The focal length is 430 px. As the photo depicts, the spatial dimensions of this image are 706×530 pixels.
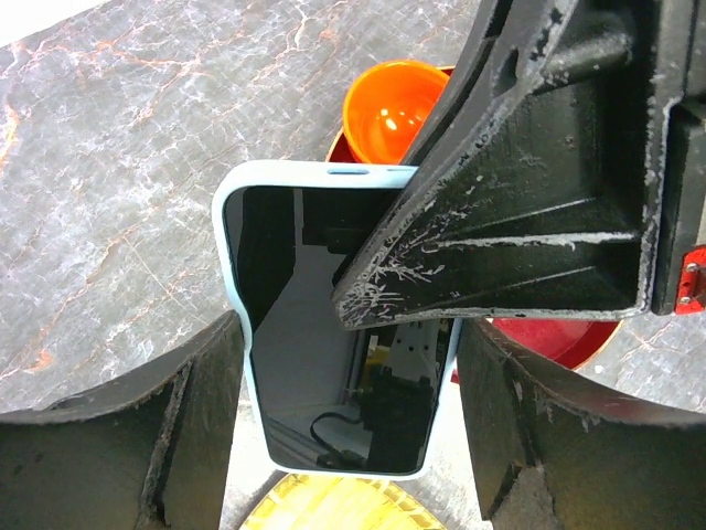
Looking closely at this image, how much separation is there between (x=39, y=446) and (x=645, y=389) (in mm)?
469

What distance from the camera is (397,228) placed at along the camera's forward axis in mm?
108

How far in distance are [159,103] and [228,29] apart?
0.336 feet

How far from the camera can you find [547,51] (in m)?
0.072

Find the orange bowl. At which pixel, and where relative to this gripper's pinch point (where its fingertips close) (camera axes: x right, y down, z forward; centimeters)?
(388, 105), offset (2.7, -15.9, 22.6)

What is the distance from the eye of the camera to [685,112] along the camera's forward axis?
72 mm

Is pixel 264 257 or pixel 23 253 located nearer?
pixel 264 257

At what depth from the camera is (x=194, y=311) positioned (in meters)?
0.359

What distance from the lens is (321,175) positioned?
11.2 cm

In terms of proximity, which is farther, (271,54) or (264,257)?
(271,54)

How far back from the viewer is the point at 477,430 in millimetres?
123

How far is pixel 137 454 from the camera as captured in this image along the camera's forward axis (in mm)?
73

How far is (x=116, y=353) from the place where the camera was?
0.344 meters

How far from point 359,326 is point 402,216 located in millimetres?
40

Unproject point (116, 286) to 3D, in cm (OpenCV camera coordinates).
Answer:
(-20.1, 1.7, 35.5)

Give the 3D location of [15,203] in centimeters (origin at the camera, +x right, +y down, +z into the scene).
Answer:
(-28.7, -5.2, 35.8)

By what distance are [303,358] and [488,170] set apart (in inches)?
3.53

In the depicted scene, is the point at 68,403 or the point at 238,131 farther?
the point at 238,131
